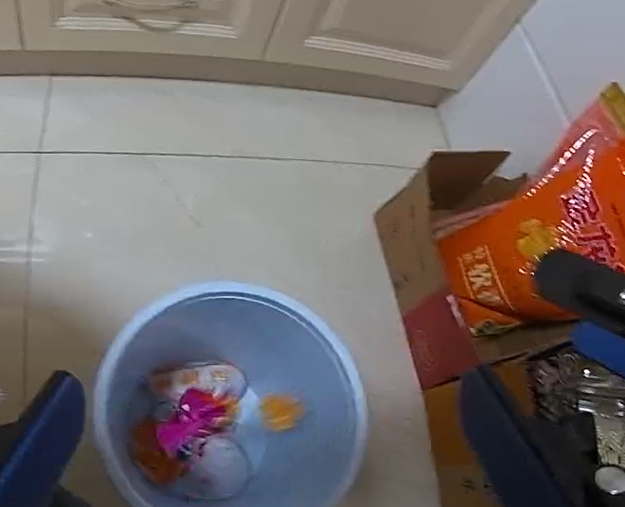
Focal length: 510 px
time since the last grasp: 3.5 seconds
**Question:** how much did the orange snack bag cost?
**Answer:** can't tell from the photo

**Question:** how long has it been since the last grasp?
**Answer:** 3.5 seconds

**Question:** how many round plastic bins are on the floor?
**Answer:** just one

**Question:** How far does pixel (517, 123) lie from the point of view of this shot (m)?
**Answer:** approximately 0.840 m

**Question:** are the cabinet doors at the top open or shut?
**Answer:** they're shut

